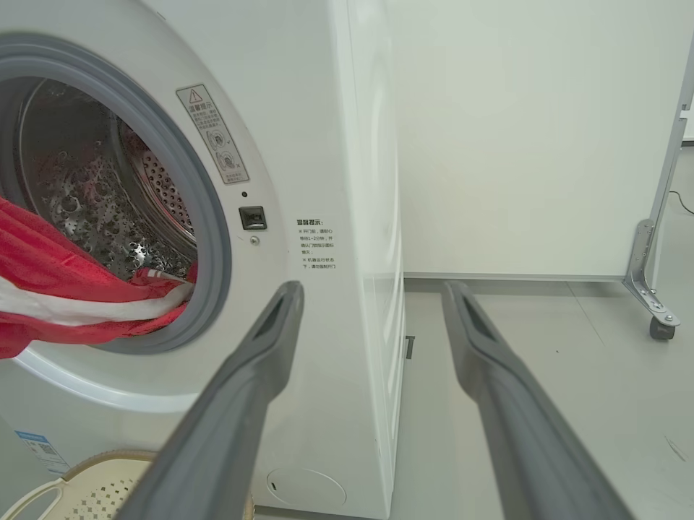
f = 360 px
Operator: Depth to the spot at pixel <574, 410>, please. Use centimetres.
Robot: It's 53.0 cm away.
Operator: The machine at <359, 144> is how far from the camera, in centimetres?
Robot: Roughly 24.2 cm from the viewpoint.
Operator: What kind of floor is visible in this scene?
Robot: The floor is smooth and light grey.
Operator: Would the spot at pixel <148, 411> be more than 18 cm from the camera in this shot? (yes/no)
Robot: yes
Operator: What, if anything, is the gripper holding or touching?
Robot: The gripper is not holding anything; its jaws are open and empty.
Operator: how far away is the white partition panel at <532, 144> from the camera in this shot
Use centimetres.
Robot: Depth: 69.8 cm.
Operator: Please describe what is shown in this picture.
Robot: An open gripper is positioned in front of a white front-loading washing machine with red and white fabric hanging out of its drum, with a cream-coloured basket below and a white panel on a wheeled stand to the right.
